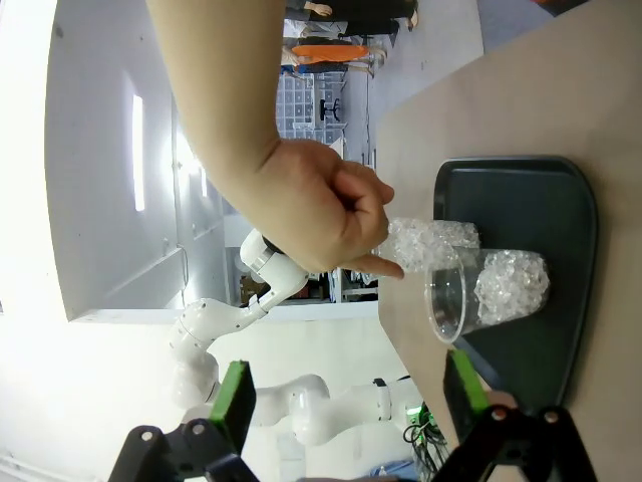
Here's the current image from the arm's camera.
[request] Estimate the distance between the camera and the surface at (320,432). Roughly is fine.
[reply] Around 56 centimetres.
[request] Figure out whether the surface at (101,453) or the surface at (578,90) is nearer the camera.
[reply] The surface at (578,90).
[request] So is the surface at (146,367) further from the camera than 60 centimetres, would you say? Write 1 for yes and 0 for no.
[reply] 1
